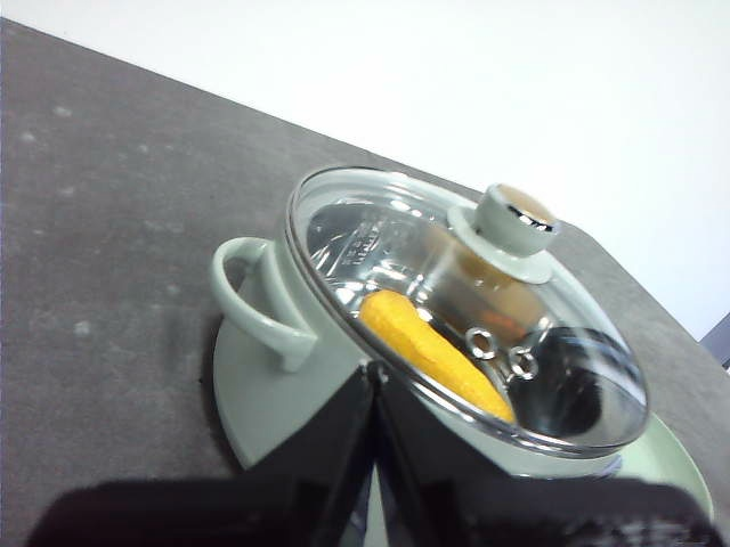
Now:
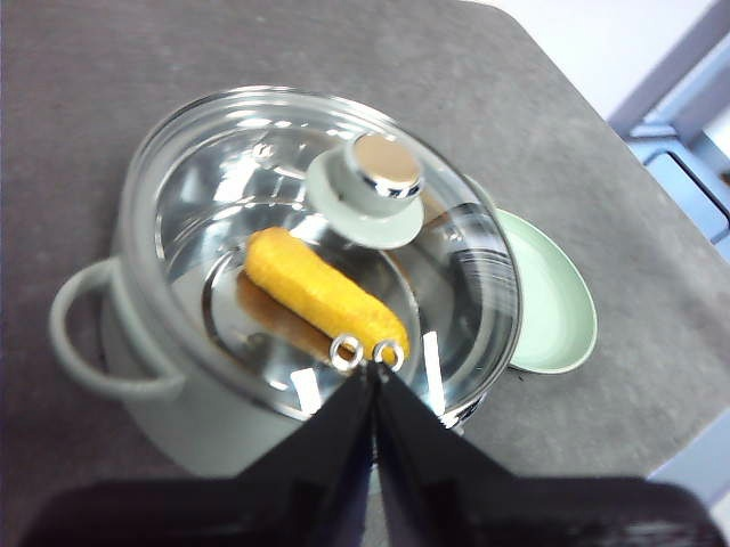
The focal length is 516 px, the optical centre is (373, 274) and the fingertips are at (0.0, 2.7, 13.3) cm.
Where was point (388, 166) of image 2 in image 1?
[529, 206]
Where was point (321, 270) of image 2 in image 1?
[431, 333]
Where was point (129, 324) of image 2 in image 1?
[275, 289]
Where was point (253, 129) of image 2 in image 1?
[389, 209]
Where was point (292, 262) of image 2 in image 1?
[405, 318]
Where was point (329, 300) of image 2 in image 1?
[437, 359]
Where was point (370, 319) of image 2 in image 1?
[477, 387]
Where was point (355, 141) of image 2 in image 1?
[499, 187]
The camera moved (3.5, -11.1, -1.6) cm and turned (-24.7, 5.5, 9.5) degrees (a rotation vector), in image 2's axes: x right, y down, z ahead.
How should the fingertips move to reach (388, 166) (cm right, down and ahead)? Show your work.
In image 1: (529, 206)
Lens distortion: small
With the camera's turn undone = (529, 206) rotated by (24.7, -5.5, -9.5) degrees = (463, -72)
Disparity in y = -72 - 166 = -238 px
Pixels from centre = -72 - 274 = -346 px
Depth = (focal length × move down - pixels from centre × move ahead) / disparity = (516 × (-11.1) - (-346) × (-1.6)) / (-238) = (-5727.6 - 553.6) / (-238) = -6281.2 / (-238) = 26.4 cm
Right of the camera = (x - centre x) × depth / focal length = (388 - 373) × 26.4 / 516 = 0.8 cm
Down from the camera = (y - centre y) × depth / focal length = (166 - 274) × 26.4 / 516 = -5.5 cm
Offset = (right, down, depth) - fingertips = (0.8, -5.5, 26.4) - (0.0, 2.7, 13.3) = (0.8, -8.2, 13.1) cm
Would closing now pinch that exact spot? no
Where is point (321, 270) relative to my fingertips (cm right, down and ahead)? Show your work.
In image 1: (431, 333)
Lens distortion: small
With the camera's turn undone = (431, 333) rotated by (24.7, -5.5, -9.5) degrees = (372, 99)
Disparity in y = 99 - 270 = -171 px
Pixels from centre = 99 - 274 = -175 px
Depth = (focal length × move down - pixels from centre × move ahead) / disparity = (516 × (-11.1) - (-175) × (-1.6)) / (-171) = (-5727.6 - 280) / (-171) = -6007.6 / (-171) = 35.1 cm
Right of the camera = (x - centre x) × depth / focal length = (321 - 373) × 35.1 / 516 = -3.5 cm
Down from the camera = (y - centre y) × depth / focal length = (270 - 274) × 35.1 / 516 = -0.3 cm
Offset = (right, down, depth) - fingertips = (-3.5, -0.3, 35.1) - (0.0, 2.7, 13.3) = (-3.5, -3.0, 21.8) cm
Would closing now pinch that exact spot? no
